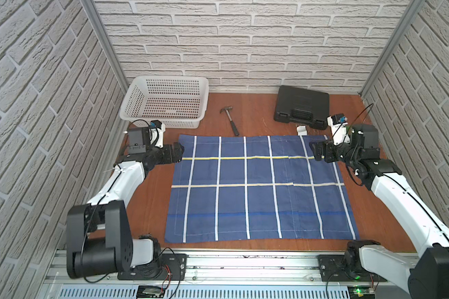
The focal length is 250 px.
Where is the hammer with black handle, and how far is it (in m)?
(227, 109), 1.150 m
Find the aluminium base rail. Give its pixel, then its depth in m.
(258, 272), 0.753 m
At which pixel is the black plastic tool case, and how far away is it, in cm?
(296, 106), 112.2 cm
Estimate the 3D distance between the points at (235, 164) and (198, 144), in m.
0.183
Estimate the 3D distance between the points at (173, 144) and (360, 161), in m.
0.561
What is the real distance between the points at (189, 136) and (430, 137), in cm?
88.3
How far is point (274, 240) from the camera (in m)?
0.811
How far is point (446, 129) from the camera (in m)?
0.783
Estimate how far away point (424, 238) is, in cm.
43.7
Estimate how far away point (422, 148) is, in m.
0.883
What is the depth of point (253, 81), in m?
1.219
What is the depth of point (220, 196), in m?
0.900
